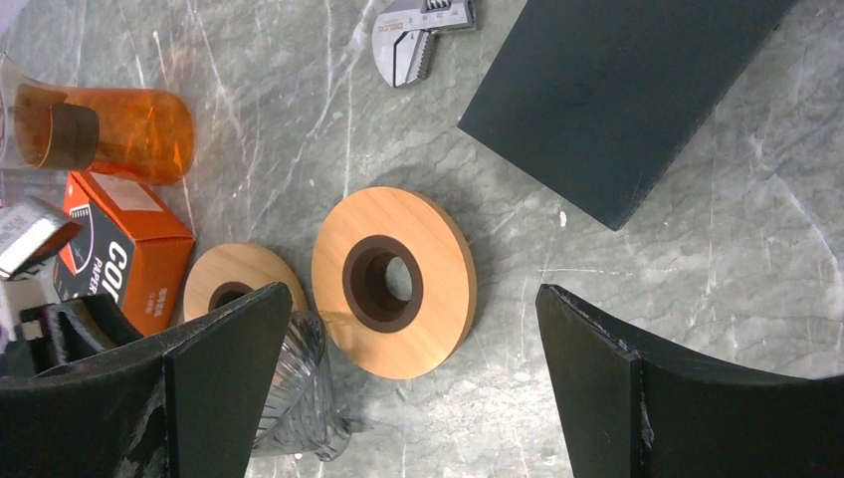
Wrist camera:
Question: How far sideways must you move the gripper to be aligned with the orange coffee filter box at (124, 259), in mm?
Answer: 261 millimetres left

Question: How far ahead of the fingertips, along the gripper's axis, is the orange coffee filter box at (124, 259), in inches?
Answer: 5.6 inches

